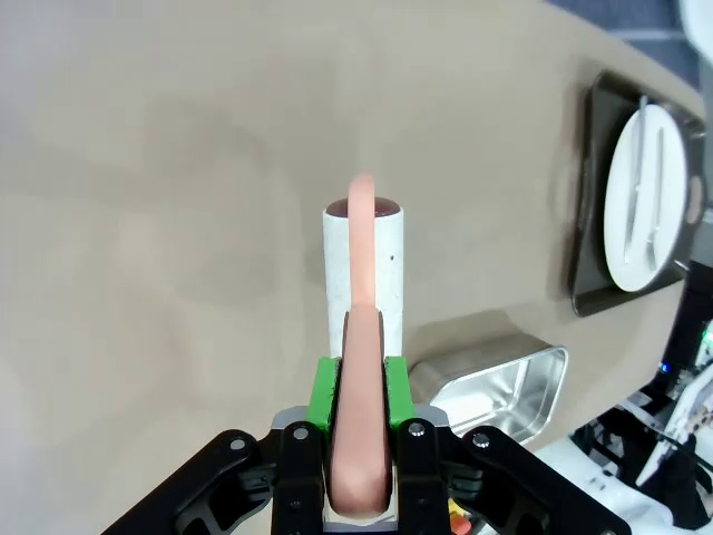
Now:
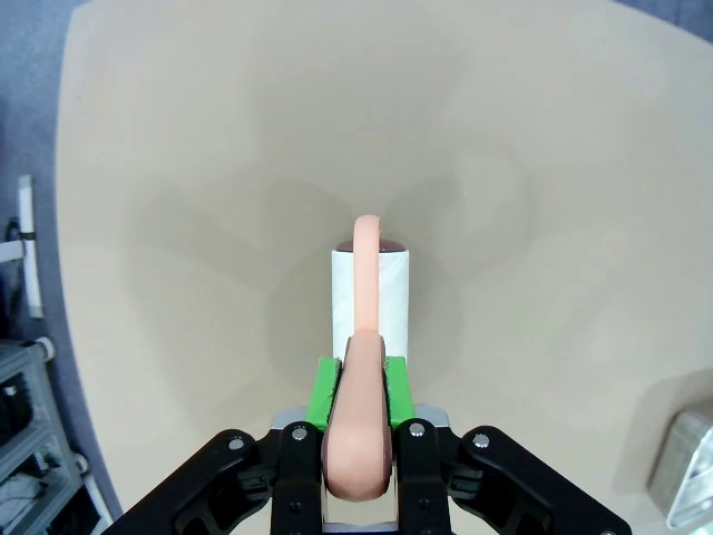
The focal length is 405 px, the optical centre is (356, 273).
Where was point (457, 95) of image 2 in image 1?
[102, 69]
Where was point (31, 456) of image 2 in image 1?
out of view
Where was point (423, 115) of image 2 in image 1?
[70, 96]
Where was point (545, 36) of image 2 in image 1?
out of view
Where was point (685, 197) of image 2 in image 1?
[395, 140]
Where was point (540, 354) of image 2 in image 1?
[214, 314]
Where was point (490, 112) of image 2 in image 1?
[134, 80]
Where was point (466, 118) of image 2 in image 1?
[109, 91]
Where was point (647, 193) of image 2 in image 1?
[333, 139]
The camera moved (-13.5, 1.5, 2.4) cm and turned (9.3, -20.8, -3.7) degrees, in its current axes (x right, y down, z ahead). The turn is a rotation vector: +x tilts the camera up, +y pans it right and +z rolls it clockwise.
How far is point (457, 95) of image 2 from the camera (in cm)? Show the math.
Match in image 1: (102, 69)
Lens distortion: too large to triangulate
Depth ~ 23.9 cm
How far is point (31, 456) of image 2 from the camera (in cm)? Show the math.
Match in image 1: out of view, so can't triangulate
Depth ~ 105.2 cm
